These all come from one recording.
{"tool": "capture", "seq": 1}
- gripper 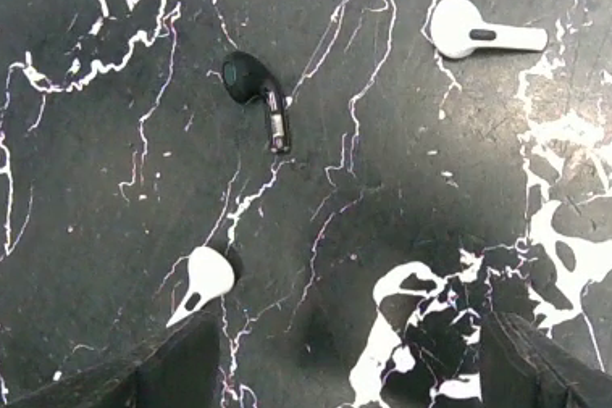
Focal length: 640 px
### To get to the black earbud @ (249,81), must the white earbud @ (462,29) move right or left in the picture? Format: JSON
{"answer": "left"}

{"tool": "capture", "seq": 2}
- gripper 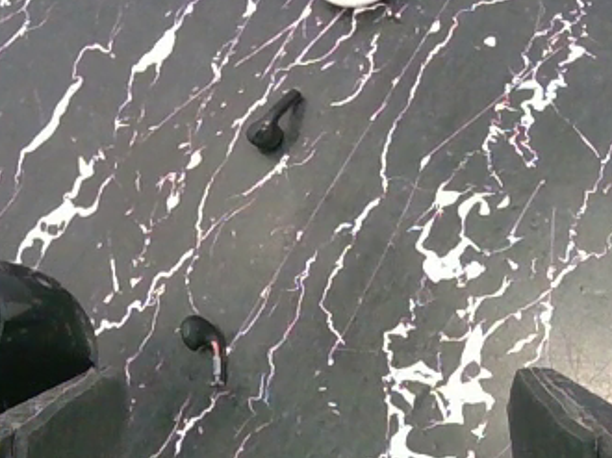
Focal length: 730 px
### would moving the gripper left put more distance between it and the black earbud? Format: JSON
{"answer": false}

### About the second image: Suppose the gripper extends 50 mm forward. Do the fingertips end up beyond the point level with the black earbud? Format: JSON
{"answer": false}

